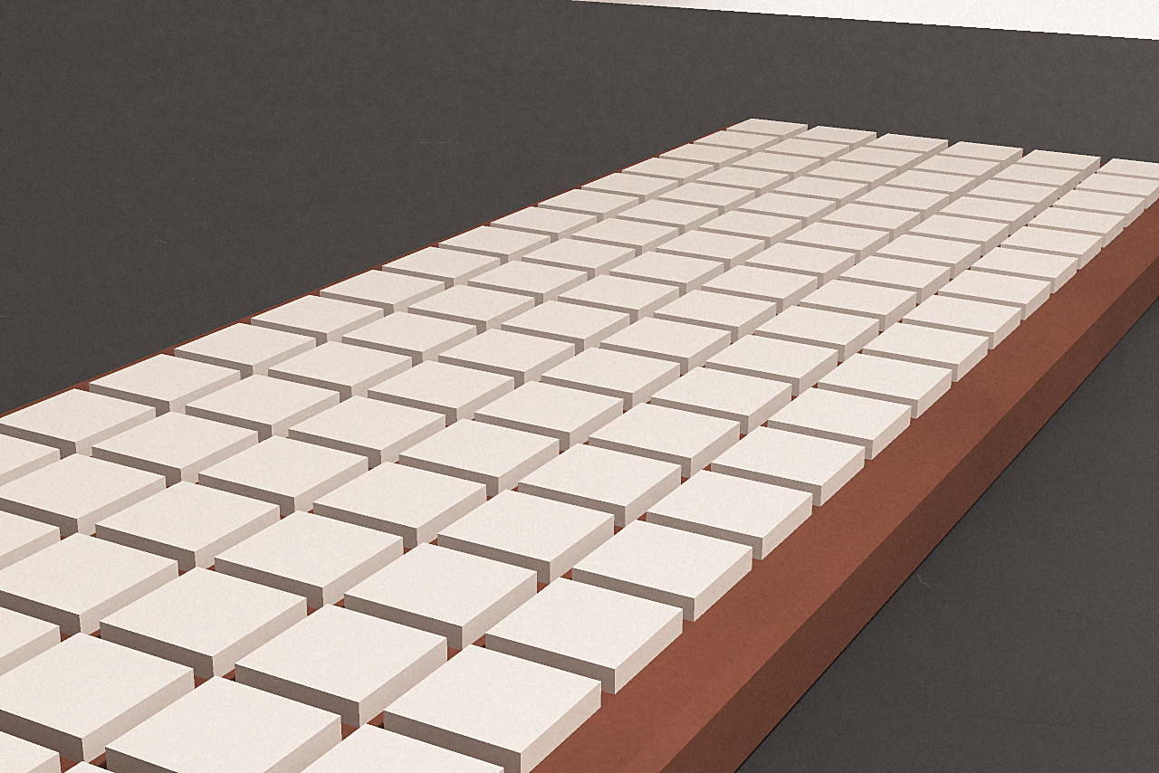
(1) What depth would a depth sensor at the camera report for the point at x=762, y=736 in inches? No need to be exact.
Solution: 8 in
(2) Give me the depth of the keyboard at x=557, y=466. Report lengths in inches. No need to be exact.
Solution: 9 in
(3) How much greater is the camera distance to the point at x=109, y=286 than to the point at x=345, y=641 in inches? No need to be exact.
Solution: 7 in
